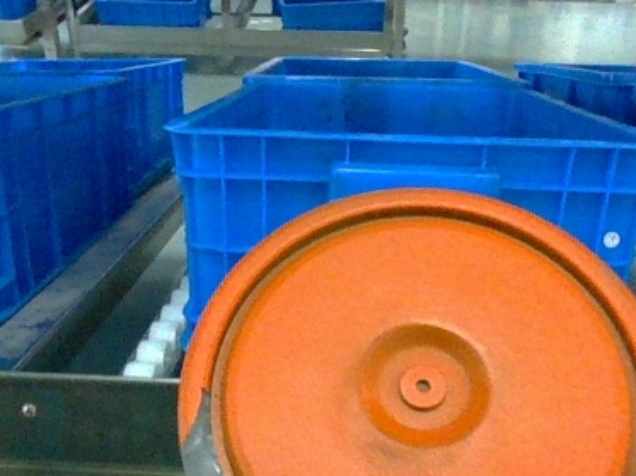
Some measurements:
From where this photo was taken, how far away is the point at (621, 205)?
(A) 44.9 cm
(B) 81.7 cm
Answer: A
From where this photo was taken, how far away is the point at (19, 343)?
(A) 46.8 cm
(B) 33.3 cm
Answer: A
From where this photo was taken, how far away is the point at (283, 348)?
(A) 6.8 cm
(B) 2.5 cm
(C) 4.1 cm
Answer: A
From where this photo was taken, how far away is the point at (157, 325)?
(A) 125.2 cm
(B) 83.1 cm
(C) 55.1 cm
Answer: C
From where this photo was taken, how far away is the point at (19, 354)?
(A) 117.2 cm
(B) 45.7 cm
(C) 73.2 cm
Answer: B
